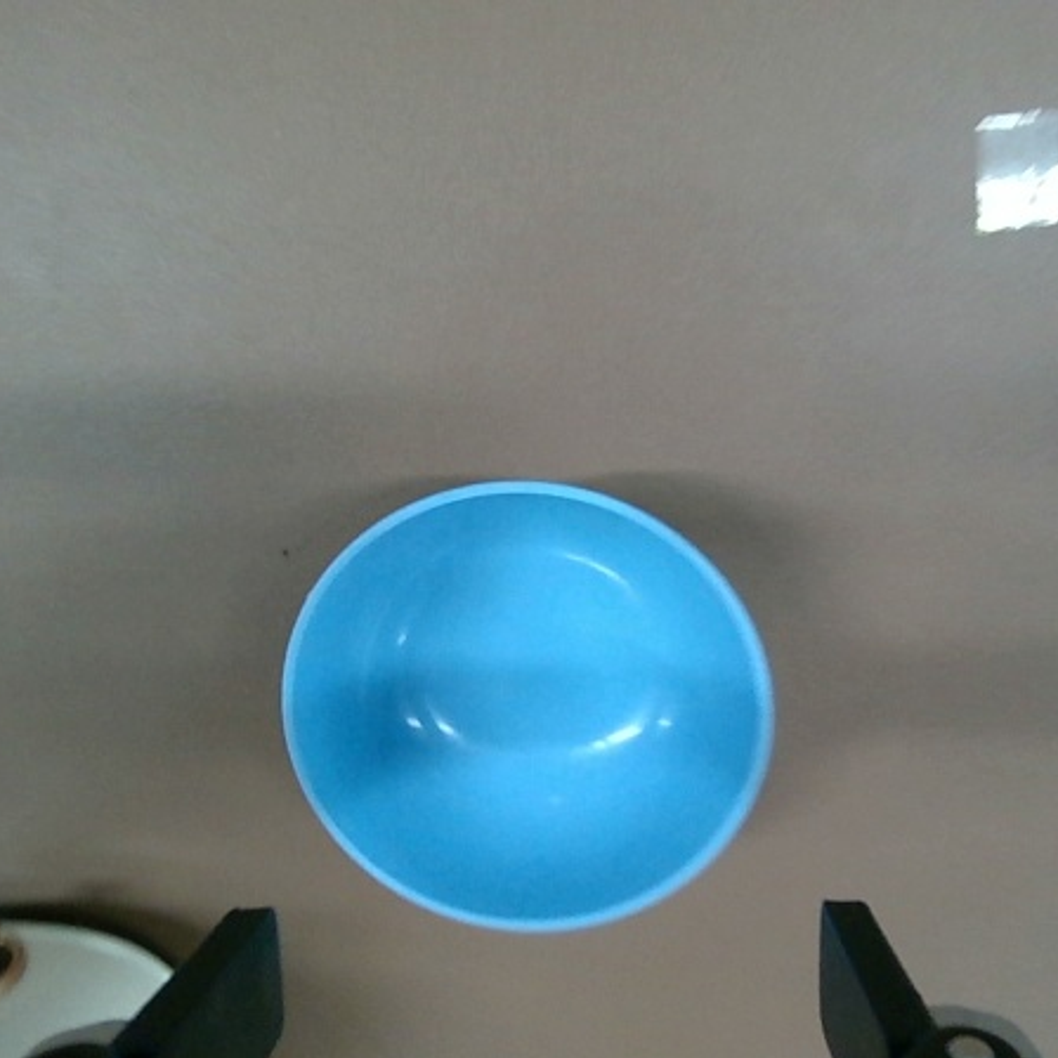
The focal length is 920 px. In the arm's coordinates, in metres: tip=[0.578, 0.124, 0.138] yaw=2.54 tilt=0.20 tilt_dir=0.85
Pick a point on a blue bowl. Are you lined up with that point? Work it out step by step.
Blue bowl: pixel (527, 686)
Going straight down, the gripper lands at: (589, 647)
Error right in the image: about -0.021 m
Error up in the image: about -0.013 m
Image right, in the arm's axes = (cos(yaw), sin(yaw)) = (cos(2.54), sin(2.54)) = (-0.824, 0.566)
Image up, in the arm's axes = (-sin(yaw), cos(yaw)) = (-0.566, -0.824)
Move = error right * image right + error up * image up = -0.021 * (-0.824, 0.566) + (-0.013) * (-0.566, -0.824) = (0.025, -0.001) m
New position = tip + move = (0.578, 0.124) + (0.025, -0.001) = (0.603, 0.123) m
Length of the move = sqrt(0.025^2 + (-0.001)^2) = 0.025 m
Lined up (within 0.02 m)? 0.025 >= 0.02, so no
